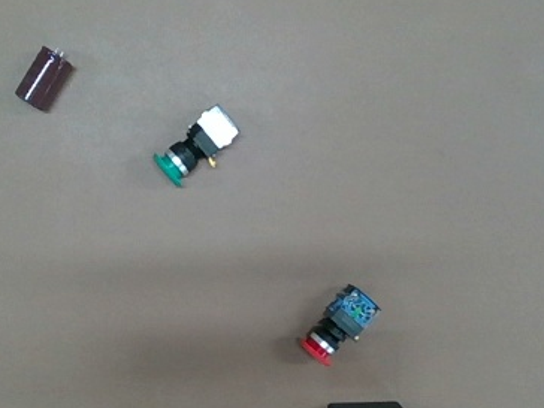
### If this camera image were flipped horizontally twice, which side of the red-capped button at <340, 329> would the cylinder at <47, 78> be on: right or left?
left

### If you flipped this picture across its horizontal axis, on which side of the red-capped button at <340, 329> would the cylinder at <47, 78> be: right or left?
left

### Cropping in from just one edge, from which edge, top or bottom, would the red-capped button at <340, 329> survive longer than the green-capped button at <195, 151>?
top

